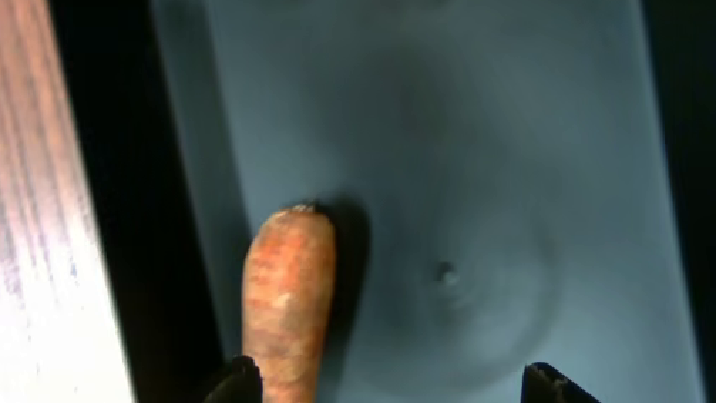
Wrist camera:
* **the surface at <265, 379> observed depth:** 147mm
* **the surface at <86, 292> depth value:** 175mm
* **the surface at <692, 322> z distance from camera:** 152mm
* **3D distance between the surface at <50, 379> and the surface at <548, 141>:** 200mm
* **measured distance the surface at <265, 379> to the surface at <590, 134>:** 137mm
* **depth at the surface at <50, 379>:** 175mm
* **camera range to the surface at <548, 141>:** 158mm
